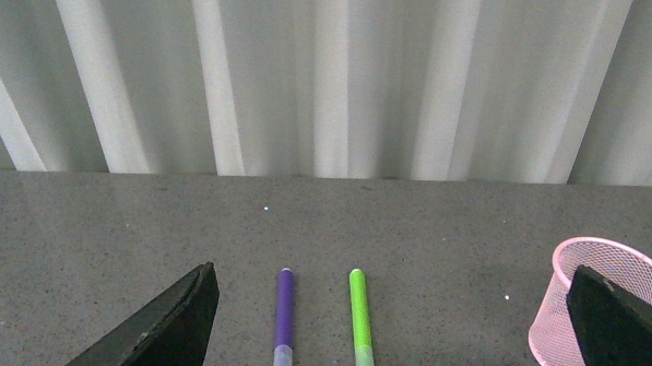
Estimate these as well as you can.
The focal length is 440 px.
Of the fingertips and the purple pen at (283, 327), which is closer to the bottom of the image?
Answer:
The purple pen at (283, 327).
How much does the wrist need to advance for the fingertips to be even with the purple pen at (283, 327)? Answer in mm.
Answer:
204 mm.
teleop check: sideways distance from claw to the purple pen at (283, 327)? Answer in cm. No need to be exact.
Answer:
Left: 7 cm.
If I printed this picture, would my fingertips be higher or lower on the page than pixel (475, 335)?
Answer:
Higher.
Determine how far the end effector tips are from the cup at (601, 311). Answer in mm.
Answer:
45 mm.
